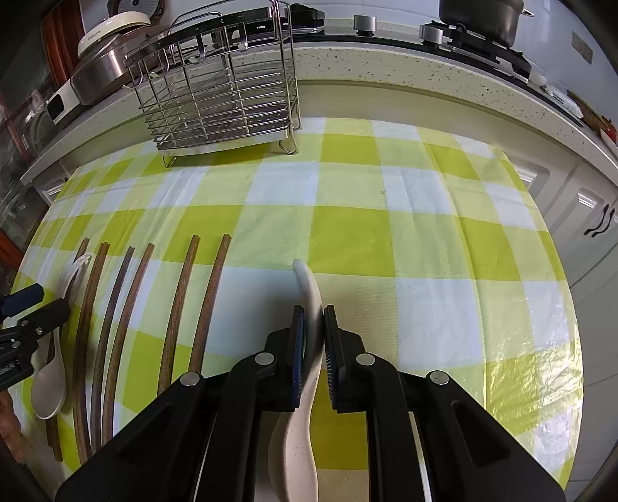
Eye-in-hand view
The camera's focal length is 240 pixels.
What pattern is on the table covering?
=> It has a check pattern in yellow-green and white.
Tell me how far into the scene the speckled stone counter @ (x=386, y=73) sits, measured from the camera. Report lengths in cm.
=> 18.6 centimetres
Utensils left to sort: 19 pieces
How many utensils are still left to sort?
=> There are 19 pieces left to sort.
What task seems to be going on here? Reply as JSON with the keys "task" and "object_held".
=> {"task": "picking up or moving utensils, perhaps to put them in the rack", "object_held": "pale spoon"}
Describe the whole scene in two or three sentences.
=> A black gripper holds a pale spoon above a table in a kitchen, with several brown sticks and another pale spoon off to the left. A metal wire rack stands at the far side of the table. Behind it is a counter with pots and a stove.
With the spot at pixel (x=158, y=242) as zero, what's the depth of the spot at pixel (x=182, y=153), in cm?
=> 3.1 centimetres
